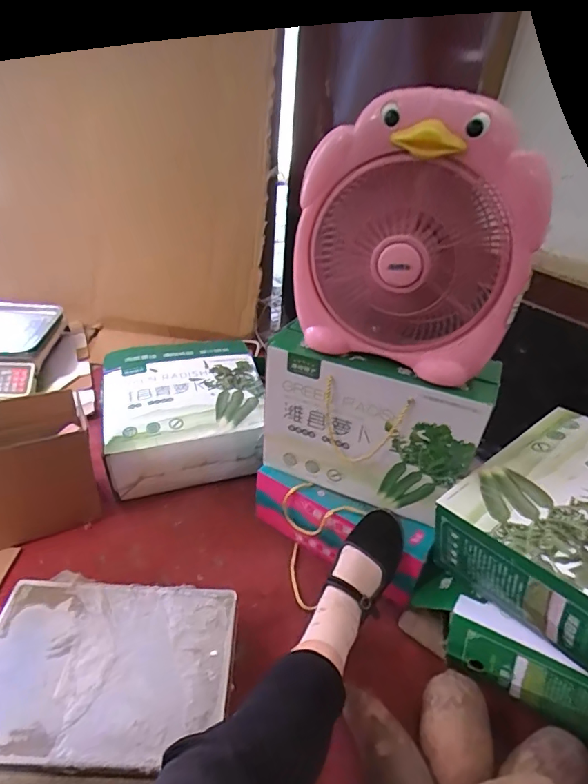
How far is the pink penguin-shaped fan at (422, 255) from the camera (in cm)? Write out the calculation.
Edge pixels: (432, 86), (432, 384)
True size ~ 42.3 cm
Apparent size = 384 - 86 = 298 px
Focal length ~ 480 px
Distance from the camera = focal length * true size / apparent size = 480 * 42.3 / 298 = 68.1 cm
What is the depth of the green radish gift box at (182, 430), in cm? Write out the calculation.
Edge pixels: (102, 421), (263, 421)
True size ~ 37.6 cm
Apparent size = 263 - 102 = 161 px
Distance from the camera = focal length * true size / apparent size = 480 * 37.6 / 161 = 112.1 cm
